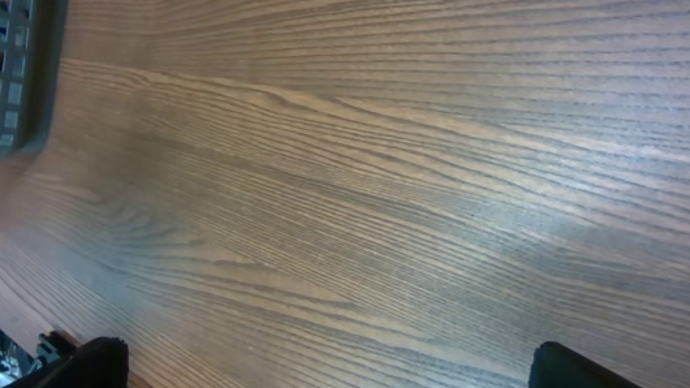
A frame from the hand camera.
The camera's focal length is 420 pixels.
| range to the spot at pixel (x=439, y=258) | 31.9 cm |
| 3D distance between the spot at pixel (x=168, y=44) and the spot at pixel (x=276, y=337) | 34.2 cm |
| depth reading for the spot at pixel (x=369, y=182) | 34.9 cm |
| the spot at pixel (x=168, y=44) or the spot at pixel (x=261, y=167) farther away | the spot at pixel (x=168, y=44) |
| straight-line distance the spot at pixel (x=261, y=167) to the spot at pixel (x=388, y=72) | 14.8 cm |
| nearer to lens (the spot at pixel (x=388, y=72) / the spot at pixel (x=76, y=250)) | the spot at pixel (x=388, y=72) |
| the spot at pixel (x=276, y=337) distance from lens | 38.5 cm |
